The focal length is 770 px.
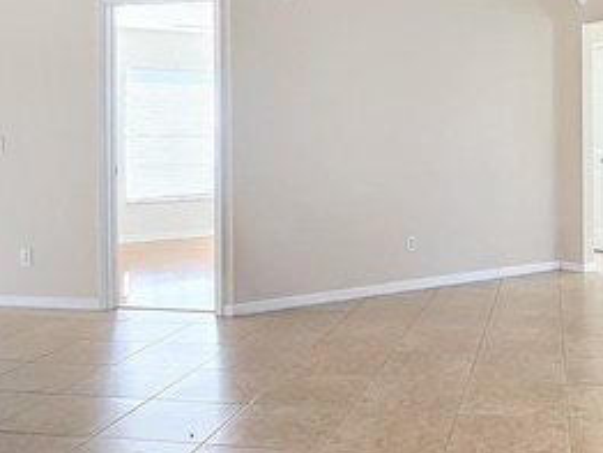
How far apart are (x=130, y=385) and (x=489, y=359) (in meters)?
1.76

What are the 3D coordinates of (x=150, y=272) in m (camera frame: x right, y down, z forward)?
(-1.26, 0.37, 7.12)

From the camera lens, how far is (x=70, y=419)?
11.5ft

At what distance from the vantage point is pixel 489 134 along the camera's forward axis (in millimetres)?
6024

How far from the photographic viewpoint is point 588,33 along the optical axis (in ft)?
19.9

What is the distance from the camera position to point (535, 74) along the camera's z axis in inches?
243

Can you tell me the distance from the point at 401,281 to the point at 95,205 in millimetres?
2189

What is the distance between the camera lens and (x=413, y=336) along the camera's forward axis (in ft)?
14.8

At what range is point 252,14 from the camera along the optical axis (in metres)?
5.04

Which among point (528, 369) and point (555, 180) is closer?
point (528, 369)

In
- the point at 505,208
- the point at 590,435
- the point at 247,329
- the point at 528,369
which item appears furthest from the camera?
the point at 505,208

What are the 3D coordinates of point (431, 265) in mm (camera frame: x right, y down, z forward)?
(1009, 295, 5885)

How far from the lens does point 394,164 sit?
5653 millimetres

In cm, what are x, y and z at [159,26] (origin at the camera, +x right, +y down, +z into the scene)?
(-154, -226, 884)

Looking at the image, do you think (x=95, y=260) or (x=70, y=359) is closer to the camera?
(x=70, y=359)

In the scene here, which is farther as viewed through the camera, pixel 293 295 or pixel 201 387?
pixel 293 295

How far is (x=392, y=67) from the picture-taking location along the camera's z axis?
5.58 metres

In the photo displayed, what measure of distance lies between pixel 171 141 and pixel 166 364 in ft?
17.3

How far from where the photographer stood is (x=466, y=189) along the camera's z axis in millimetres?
5980

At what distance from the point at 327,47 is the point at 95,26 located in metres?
1.55

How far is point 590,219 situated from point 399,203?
5.98 ft

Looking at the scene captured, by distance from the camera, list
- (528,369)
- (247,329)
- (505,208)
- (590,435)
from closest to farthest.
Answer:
(590,435)
(528,369)
(247,329)
(505,208)

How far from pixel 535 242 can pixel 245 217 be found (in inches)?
103
